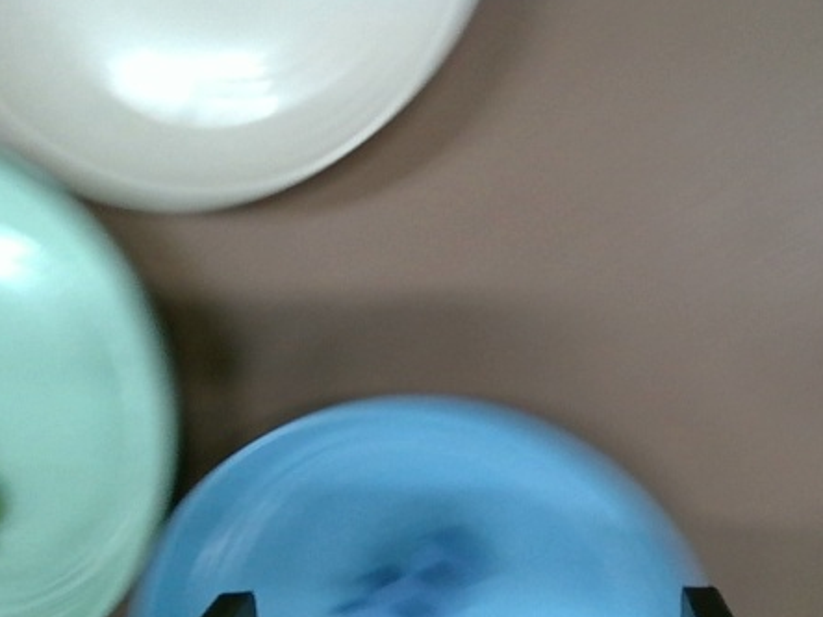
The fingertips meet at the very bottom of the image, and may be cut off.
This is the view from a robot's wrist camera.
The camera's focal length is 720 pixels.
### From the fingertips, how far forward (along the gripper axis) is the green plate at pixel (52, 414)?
4.4in

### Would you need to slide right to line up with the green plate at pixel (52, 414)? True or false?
False

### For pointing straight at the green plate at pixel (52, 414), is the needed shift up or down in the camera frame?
Up

